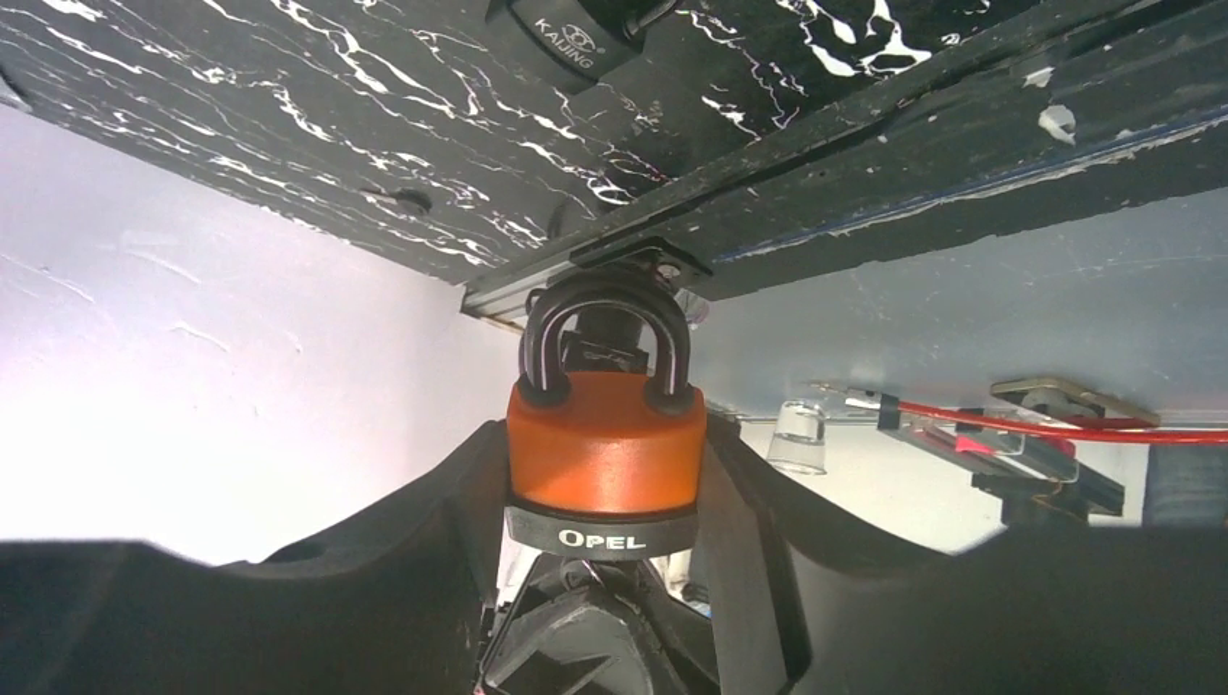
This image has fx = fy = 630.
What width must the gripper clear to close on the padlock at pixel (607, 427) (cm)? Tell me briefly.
4.2 centimetres or so.
